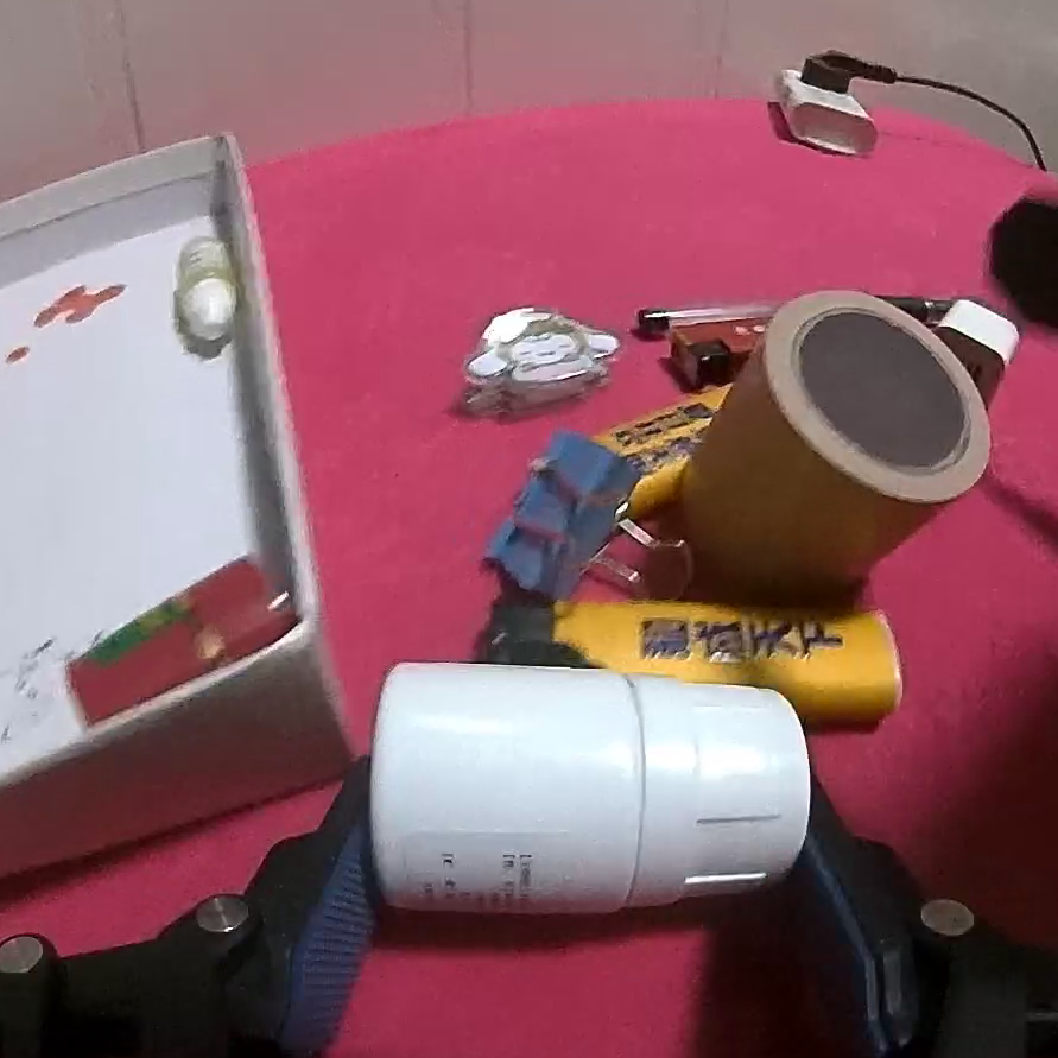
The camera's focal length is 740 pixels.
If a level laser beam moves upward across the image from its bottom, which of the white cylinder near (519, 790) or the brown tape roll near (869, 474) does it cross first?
the white cylinder
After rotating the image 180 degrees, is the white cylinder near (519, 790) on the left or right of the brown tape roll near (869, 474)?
right
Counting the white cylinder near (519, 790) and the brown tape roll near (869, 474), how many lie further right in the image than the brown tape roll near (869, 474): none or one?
none
